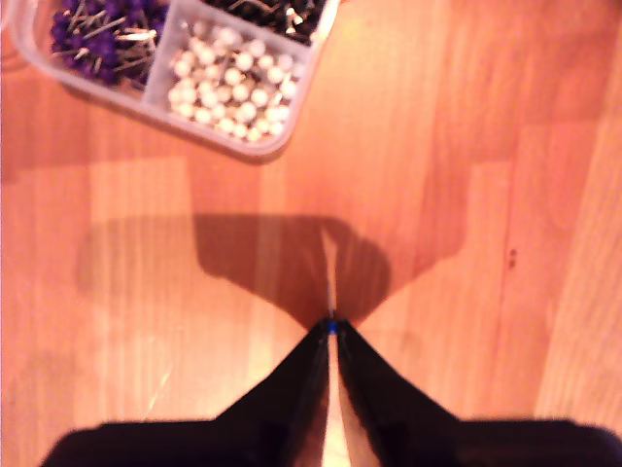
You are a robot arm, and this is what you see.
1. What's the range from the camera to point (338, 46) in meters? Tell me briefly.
Its depth is about 0.117 m.
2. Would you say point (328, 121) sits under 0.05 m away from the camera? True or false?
False.
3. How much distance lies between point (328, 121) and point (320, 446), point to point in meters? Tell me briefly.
0.085 m
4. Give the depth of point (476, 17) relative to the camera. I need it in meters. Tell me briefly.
0.117 m from the camera.
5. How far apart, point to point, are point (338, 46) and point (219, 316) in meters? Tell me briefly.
Roughly 0.084 m in a straight line.
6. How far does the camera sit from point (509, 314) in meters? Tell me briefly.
Estimated at 0.136 m.
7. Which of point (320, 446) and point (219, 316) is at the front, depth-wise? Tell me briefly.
Should be point (320, 446).
